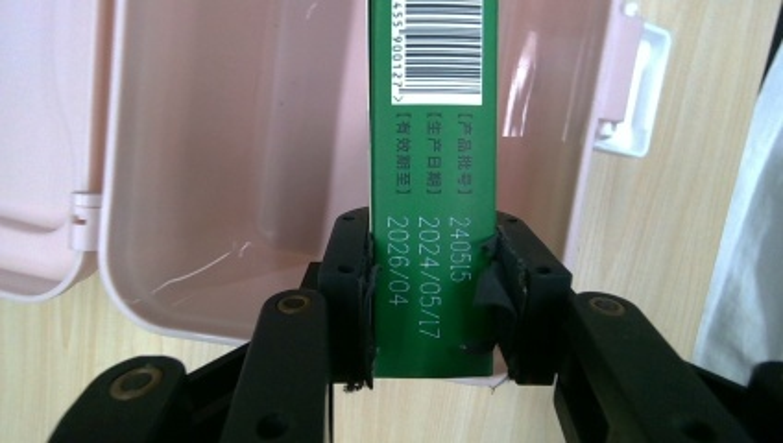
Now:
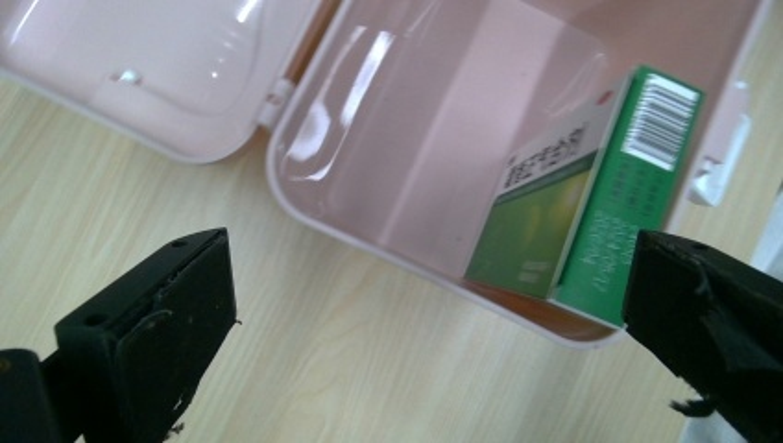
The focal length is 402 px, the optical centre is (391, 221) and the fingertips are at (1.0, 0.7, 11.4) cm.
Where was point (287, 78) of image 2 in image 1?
[87, 190]
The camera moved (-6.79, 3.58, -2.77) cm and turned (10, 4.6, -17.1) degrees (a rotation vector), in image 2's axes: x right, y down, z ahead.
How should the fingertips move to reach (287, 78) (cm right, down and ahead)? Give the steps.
Match in image 1: (87, 190)
Lens distortion: small
With the camera's turn undone = (87, 190) rotated by (-10, -4.6, 17.1) degrees = (53, 162)
Disparity in x = 53 - 287 = -234 px
Pixels from centre = 53 - 391 = -338 px
Depth = (focal length × move right - pixels from centre × move ahead) / disparity = (402 × (-6.79) - (-338) × (-2.77)) / (-234) = (-2729.58 - 936.26) / (-234) = -3665.84 / (-234) = 15.7 cm
Right of the camera = (x - centre x) × depth / focal length = (287 - 391) × 15.7 / 402 = -4.1 cm
Down from the camera = (y - centre y) × depth / focal length = (78 - 221) × 15.7 / 402 = -5.6 cm
Offset = (right, down, depth) - fingertips = (-4.1, -5.6, 15.7) - (1.0, 0.7, 11.4) = (-5.1, -6.3, 4.3) cm
Would the fingertips close on that exact spot? no
